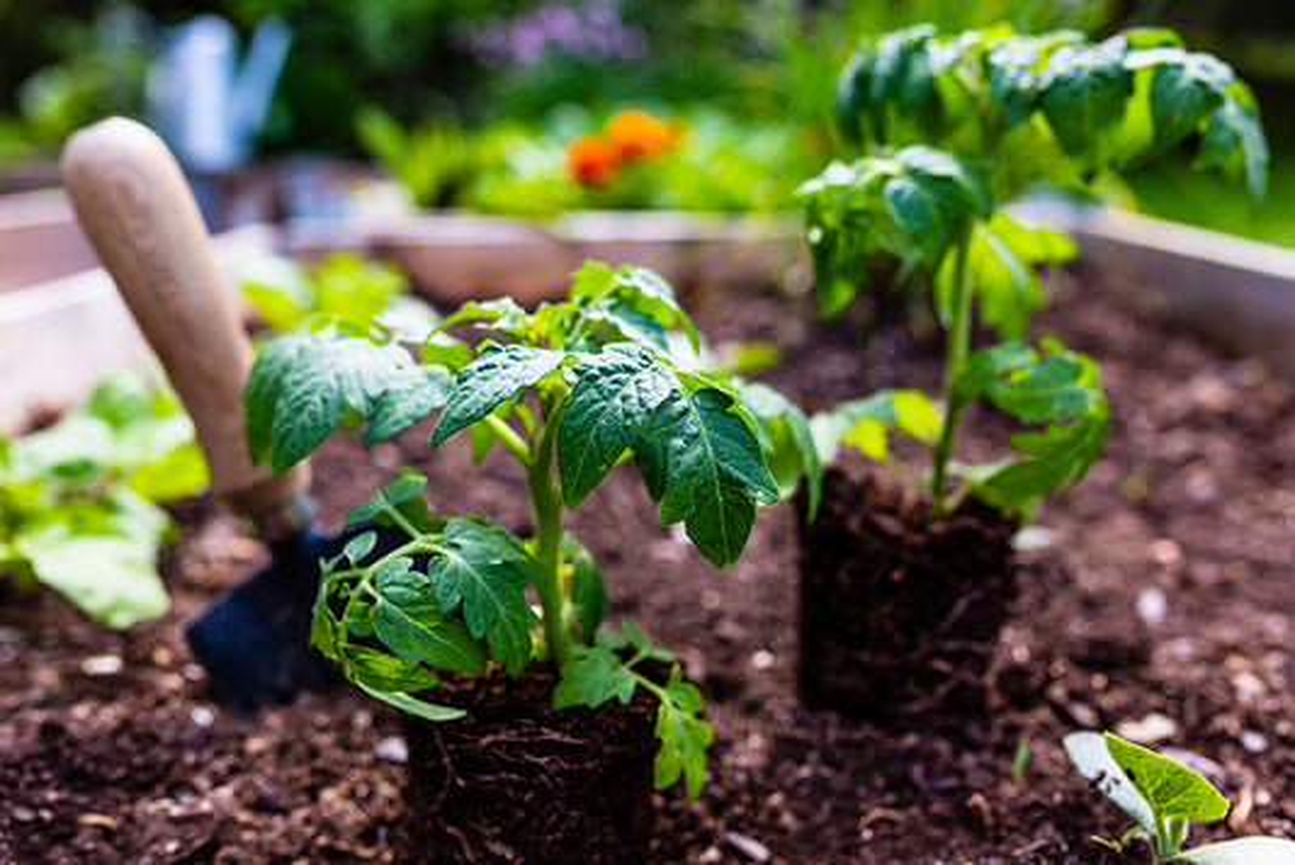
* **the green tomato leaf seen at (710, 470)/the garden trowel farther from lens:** The garden trowel
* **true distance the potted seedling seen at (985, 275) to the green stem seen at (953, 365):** 0.04 metres
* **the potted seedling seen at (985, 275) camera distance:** 0.50 metres
